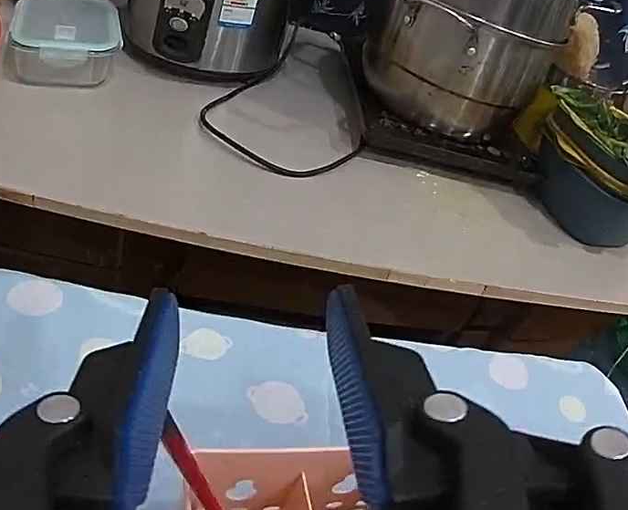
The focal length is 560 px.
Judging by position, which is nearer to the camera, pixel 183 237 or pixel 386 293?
pixel 183 237

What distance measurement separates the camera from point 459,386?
0.51m

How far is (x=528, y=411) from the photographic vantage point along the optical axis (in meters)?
0.51

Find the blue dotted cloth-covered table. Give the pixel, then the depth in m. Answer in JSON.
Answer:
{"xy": [524, 384], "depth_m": 0.535}

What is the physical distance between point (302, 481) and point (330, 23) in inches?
36.83

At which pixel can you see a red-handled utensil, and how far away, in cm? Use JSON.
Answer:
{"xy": [200, 494], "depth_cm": 23.9}

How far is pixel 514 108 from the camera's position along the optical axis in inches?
28.49

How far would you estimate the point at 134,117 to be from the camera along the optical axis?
0.64 meters

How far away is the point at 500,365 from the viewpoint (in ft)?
1.79

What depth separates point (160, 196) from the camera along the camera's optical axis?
54.1cm

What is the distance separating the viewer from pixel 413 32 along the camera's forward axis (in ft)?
2.17

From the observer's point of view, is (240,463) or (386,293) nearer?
(240,463)

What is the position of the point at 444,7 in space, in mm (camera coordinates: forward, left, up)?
(616, -163, 290)

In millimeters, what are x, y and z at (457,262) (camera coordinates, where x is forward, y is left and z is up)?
(612, -160, -11)

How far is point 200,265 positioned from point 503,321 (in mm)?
485

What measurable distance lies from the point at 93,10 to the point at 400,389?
0.76 metres

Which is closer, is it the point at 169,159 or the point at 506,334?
the point at 169,159

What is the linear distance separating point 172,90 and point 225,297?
0.931ft

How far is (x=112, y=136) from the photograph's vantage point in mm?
592
